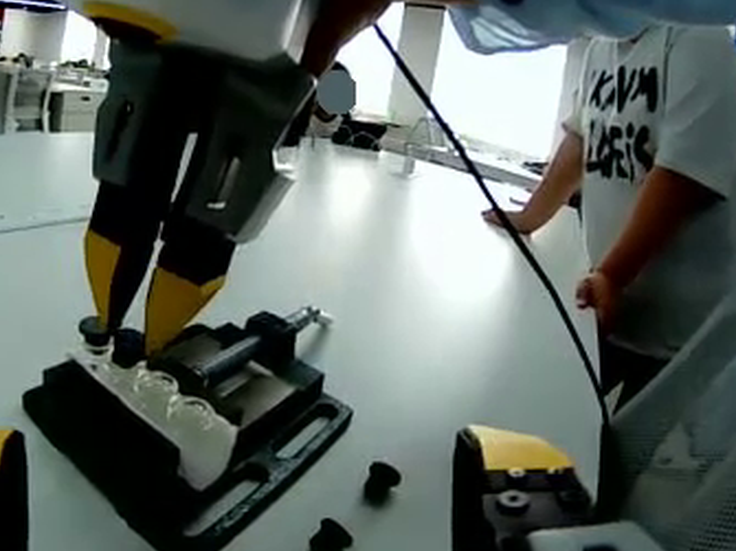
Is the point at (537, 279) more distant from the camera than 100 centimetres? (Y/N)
N

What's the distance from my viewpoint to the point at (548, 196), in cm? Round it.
The z-distance from the camera to the point at (548, 196) is 96 centimetres.

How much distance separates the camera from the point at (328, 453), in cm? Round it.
The depth of the point at (328, 453) is 25 centimetres.

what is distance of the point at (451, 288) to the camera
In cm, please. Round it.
Seen from the camera, the point at (451, 288) lies at a depth of 56 centimetres.

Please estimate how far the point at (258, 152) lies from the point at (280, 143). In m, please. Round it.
In the real scene, the point at (258, 152) and the point at (280, 143) are separated by 0.01 metres, point to point.

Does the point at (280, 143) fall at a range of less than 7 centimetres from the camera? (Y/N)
N

